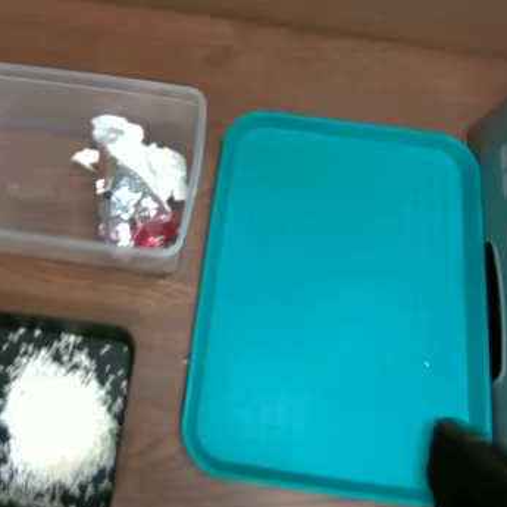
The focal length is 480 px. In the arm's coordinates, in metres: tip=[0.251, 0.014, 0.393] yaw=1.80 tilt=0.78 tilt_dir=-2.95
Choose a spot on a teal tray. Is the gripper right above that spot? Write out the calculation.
Teal tray: pixel (338, 350)
Where the gripper would land: (194, 426)
Offset right in the image ≈ 0.150 m
Offset up in the image ≈ 0.077 m
Image right, in the arm's axes = (cos(yaw), sin(yaw)) = (cos(1.80), sin(1.80)) = (-0.227, 0.974)
Image up, in the arm's axes = (-sin(yaw), cos(yaw)) = (-0.974, -0.227)
Move = offset right * image right + offset up * image up = 0.150 * (-0.227, 0.974) + 0.077 * (-0.974, -0.227) = (-0.109, 0.129) m
New position = tip + move = (0.251, 0.014) + (-0.109, 0.129) = (0.142, 0.143) m
Length of the move = sqrt((-0.109)^2 + 0.129^2) = 0.169 m
Lined up (within 0.02 m)? 0.169 >= 0.02, so no
